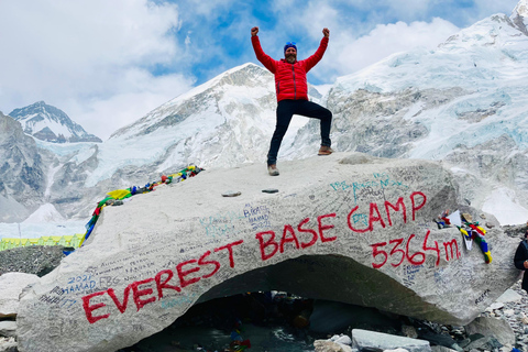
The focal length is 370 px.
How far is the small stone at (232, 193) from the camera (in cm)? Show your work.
Edges: (221, 193), (241, 193)
Actual size ≈ 26.9 cm
Apparent size = 241 - 221 = 20 px
Distance = focal length * actual size / apparent size = 370 * 26.9 / 20 = 497.6 cm
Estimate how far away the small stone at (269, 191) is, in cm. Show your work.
Edges: (261, 191), (278, 191)
Actual size ≈ 22.5 cm
Apparent size = 278 - 261 = 17 px
Distance = focal length * actual size / apparent size = 370 * 22.5 / 17 = 489.7 cm
